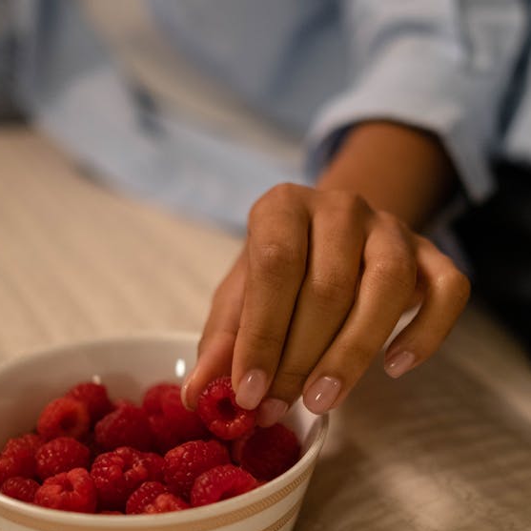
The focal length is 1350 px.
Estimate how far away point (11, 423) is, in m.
0.45
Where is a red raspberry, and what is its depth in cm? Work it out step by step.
Position in the image: (124, 474)
Edges: (96, 488), (159, 456)
Size in pixels = √((159 − 96)² + (488 − 456)²) = 71 px
True size ≈ 2.2 cm
Depth = focal length × true size / size in pixels = 1350 × 2.2 / 71 = 41.8 cm
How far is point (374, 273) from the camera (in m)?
0.43
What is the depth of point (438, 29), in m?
0.62
